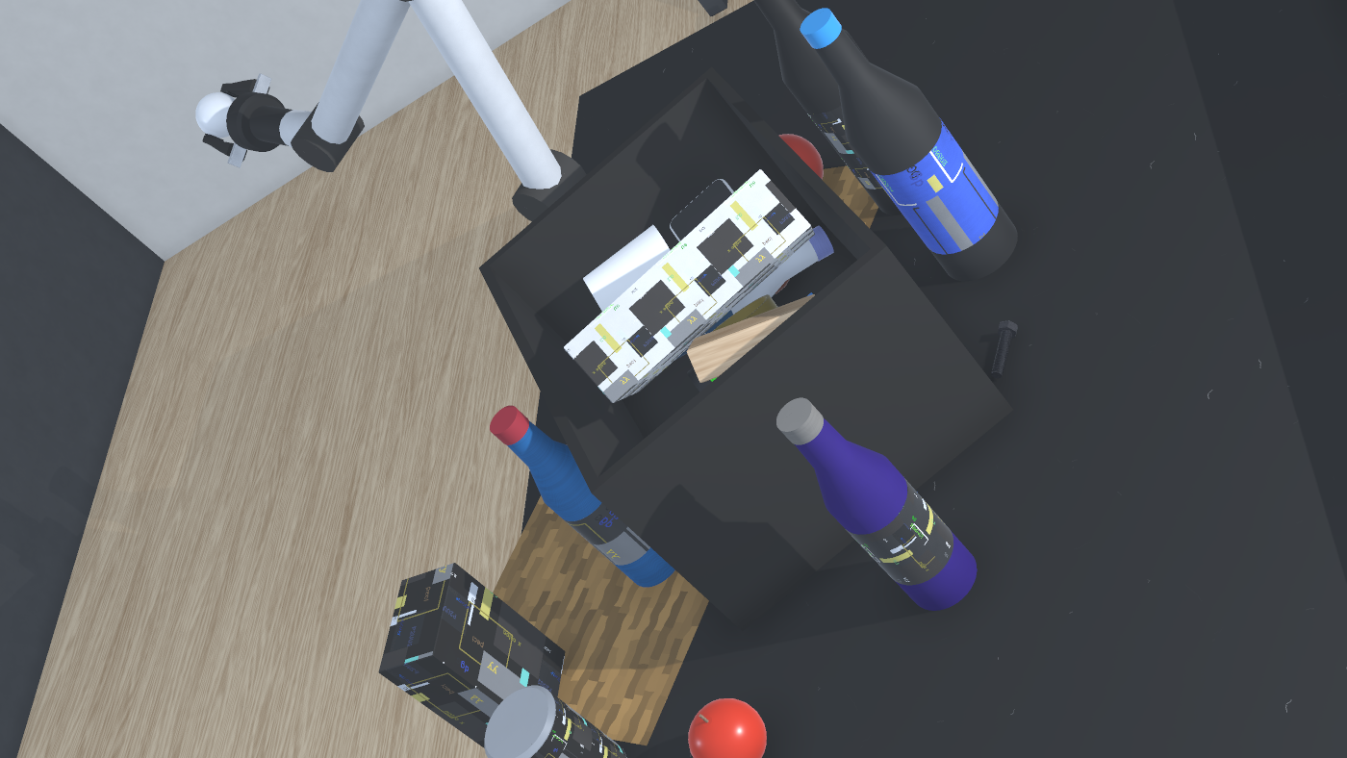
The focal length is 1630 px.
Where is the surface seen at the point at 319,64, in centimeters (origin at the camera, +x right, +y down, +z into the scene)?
(-103.1, -91.6, 476.6)

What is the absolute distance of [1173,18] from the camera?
1.572 m

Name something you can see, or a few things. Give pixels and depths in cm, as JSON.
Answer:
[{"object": "bottle", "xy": [881, 511], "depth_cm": 121.8}, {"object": "ball", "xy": [214, 113], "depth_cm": 203.9}]

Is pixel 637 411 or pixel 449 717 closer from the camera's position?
pixel 449 717

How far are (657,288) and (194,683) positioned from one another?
266.0 cm

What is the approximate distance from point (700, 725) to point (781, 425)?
10.68 inches

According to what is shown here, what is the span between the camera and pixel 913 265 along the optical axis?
1576mm

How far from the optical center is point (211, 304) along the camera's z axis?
4832 millimetres

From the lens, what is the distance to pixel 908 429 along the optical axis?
135.8 cm

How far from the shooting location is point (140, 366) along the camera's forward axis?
4.856 m

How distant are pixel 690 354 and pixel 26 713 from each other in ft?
10.349

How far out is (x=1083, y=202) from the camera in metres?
1.489

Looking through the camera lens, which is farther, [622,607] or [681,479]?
[622,607]

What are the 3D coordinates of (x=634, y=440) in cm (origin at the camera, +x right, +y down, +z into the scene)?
(-3.8, 6.0, 159.1)

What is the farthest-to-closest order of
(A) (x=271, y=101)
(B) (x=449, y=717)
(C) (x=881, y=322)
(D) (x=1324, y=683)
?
(A) (x=271, y=101)
(B) (x=449, y=717)
(C) (x=881, y=322)
(D) (x=1324, y=683)

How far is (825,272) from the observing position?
1.644 m

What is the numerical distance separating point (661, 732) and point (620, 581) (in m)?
0.190

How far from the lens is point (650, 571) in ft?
4.924
